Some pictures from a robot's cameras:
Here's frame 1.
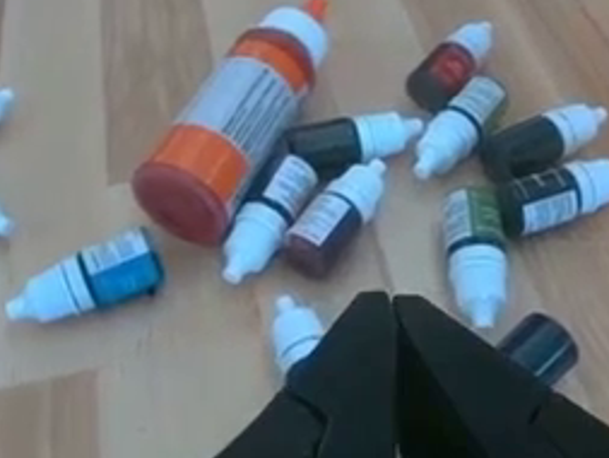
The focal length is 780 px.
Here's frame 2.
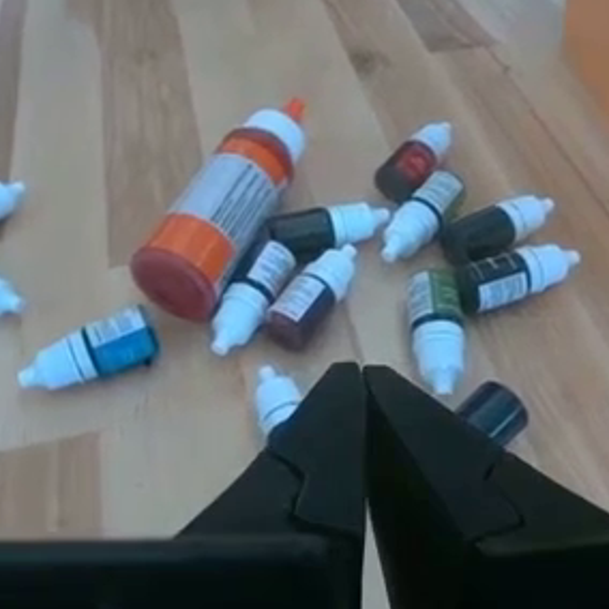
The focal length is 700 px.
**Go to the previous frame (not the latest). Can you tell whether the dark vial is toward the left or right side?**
right

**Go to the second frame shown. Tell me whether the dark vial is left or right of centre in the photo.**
right

